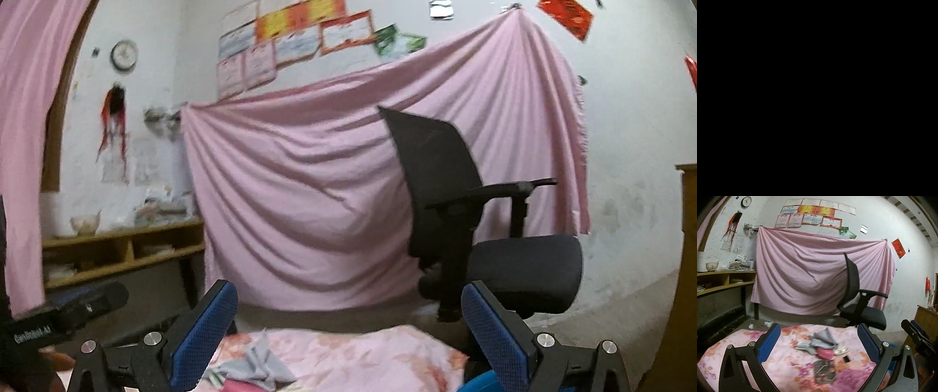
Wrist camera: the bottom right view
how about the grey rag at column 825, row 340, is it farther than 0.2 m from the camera Yes
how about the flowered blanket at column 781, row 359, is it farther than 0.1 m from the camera Yes
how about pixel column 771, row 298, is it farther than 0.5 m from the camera Yes
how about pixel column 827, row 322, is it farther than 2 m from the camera No
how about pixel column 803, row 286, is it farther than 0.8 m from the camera Yes
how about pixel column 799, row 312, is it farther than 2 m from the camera No
